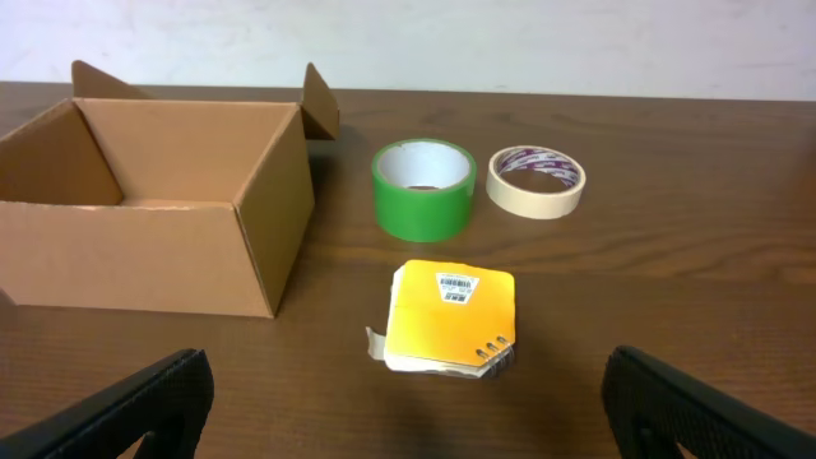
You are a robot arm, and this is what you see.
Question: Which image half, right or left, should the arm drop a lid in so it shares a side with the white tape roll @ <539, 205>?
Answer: Right

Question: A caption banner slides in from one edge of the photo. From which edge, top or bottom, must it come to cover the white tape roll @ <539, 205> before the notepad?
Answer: Top

